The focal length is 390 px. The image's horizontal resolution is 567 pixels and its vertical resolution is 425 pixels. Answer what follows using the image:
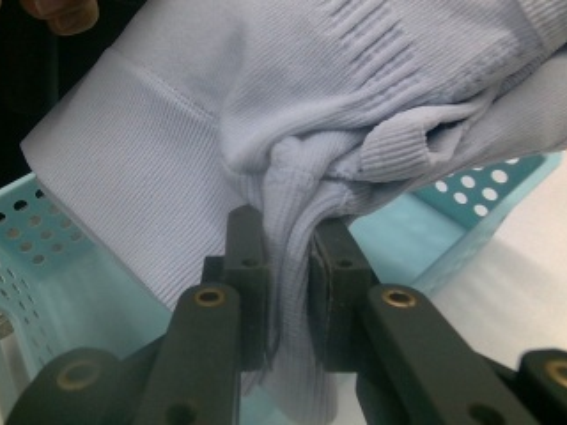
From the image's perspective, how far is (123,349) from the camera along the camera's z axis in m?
0.236

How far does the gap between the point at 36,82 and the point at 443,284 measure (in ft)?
0.799

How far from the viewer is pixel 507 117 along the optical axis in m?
0.086

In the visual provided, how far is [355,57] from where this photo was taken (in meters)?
0.079

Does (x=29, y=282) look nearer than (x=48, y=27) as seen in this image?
No

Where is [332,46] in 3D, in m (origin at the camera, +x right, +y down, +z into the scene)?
(0.010, -0.034, 0.080)

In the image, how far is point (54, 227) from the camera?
0.842ft

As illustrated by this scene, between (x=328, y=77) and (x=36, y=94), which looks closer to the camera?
(x=328, y=77)

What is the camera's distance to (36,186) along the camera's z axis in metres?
0.234

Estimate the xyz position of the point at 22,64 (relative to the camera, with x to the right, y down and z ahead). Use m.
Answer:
(-0.105, -0.060, 0.145)

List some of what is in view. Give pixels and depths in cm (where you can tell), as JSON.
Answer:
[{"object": "basket", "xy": [4, 257], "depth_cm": 23.6}, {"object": "garment", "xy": [293, 257]}]

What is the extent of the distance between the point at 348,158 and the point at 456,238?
0.227 meters

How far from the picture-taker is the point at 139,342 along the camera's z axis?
0.239 m

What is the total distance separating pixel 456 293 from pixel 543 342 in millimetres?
50

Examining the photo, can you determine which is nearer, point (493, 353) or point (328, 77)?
point (328, 77)

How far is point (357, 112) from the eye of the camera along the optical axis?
79mm

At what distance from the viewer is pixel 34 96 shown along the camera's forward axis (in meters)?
0.156

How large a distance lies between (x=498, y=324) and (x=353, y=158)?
213 mm
